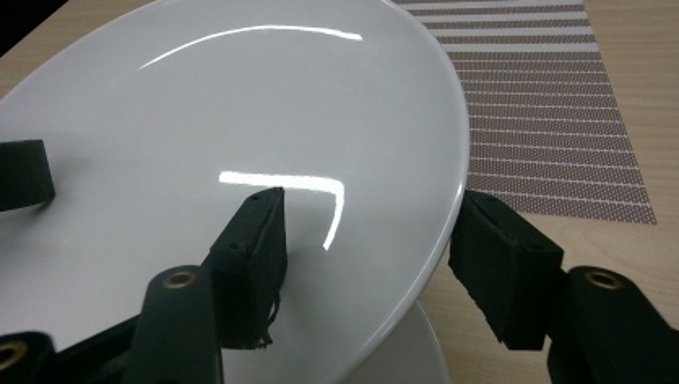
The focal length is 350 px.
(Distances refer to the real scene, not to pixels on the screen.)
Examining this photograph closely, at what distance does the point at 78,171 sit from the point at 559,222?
0.237 metres

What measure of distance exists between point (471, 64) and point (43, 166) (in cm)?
27.9

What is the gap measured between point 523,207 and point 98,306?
0.673ft

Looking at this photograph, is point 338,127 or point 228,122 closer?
point 338,127

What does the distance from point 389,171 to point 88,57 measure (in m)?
0.165

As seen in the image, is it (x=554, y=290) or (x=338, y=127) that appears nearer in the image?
(x=554, y=290)

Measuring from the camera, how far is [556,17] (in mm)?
298

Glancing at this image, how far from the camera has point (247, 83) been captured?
15.6cm

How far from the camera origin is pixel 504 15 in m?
0.312

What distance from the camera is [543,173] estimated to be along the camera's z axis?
0.703 ft

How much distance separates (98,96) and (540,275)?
0.194 m

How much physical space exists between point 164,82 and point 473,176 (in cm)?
18.1

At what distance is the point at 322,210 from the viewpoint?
0.343ft

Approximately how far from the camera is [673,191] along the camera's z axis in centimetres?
19.6

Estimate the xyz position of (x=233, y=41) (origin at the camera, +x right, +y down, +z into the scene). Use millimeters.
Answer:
(-51, -73, 170)

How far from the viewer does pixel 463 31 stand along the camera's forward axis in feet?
1.004

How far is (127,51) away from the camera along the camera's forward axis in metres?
0.175

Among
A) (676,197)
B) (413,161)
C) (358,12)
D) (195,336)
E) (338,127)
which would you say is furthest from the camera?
(676,197)

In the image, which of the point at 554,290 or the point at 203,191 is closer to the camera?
the point at 554,290

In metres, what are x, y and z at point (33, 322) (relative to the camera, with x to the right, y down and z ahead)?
(-0.087, 0.037, 0.100)

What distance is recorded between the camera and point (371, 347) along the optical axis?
2.94 inches

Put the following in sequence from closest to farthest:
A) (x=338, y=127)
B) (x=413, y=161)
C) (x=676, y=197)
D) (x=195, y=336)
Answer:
(x=195, y=336) < (x=413, y=161) < (x=338, y=127) < (x=676, y=197)

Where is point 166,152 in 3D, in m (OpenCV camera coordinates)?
(-0.073, -0.017, 0.148)
